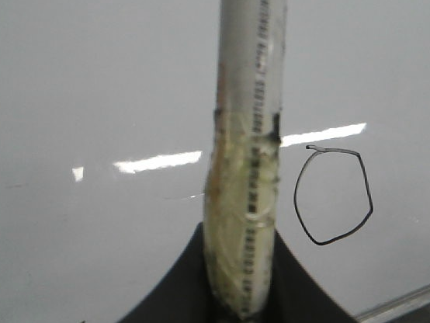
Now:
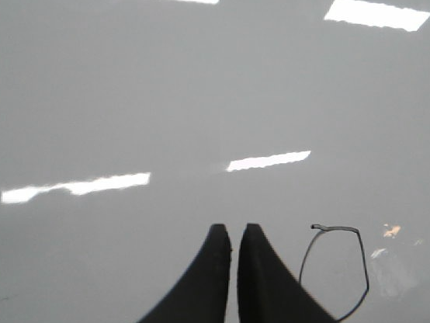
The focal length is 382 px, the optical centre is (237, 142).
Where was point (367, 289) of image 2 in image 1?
[371, 210]
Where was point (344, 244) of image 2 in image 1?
[343, 166]
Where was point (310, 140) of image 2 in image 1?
[302, 64]
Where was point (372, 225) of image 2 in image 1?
[376, 149]
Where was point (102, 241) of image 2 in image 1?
[100, 147]
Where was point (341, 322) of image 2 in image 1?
[342, 239]
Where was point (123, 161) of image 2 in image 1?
[114, 78]
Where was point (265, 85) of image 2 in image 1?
hidden
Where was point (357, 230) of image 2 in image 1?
[358, 154]
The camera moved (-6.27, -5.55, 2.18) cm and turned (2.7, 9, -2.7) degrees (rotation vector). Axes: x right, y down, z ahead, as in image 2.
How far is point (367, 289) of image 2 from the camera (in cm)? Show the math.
In image 1: (371, 210)
Lens distortion: small
Without the rotation = (371, 210) rotated by (-2.7, -9, 2.7) degrees = (304, 230)
Parallax in x = 304 - 367 = -63 px
Pixels from centre = 304 - 237 = 67 px
Depth = (focal length * move right - pixels from centre * move ahead) / parallax = (382 * (-6.27) - 67 * 2.18) / (-63) = (-2395.14 - 146.06) / (-63) = -2541.2 / (-63) = 40.3 cm
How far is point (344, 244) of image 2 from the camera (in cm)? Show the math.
In image 1: (343, 166)
Lens distortion: small
Without the rotation = (343, 166) rotated by (-2.7, -9, 2.7) degrees = (279, 187)
Parallax in x = 279 - 344 = -65 px
Pixels from centre = 279 - 237 = 42 px
Depth = (focal length * move right - pixels from centre * move ahead) / parallax = (382 * (-6.27) - 42 * 2.18) / (-65) = (-2395.14 - 91.56) / (-65) = -2486.7 / (-65) = 38.3 cm
